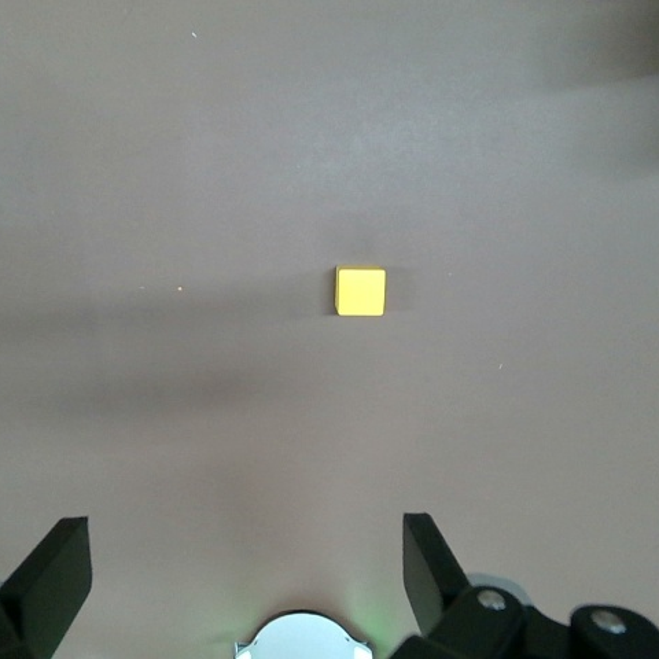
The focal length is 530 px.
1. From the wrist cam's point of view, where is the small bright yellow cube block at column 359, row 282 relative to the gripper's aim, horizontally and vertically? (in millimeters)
Shift it 97 millimeters to the right and 65 millimeters up.
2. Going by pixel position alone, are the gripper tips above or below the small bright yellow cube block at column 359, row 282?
In the frame, the gripper tips are below the small bright yellow cube block at column 359, row 282.
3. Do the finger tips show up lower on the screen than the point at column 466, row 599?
No.
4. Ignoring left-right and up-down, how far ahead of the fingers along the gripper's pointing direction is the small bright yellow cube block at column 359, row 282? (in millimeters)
Looks like 413 millimeters.
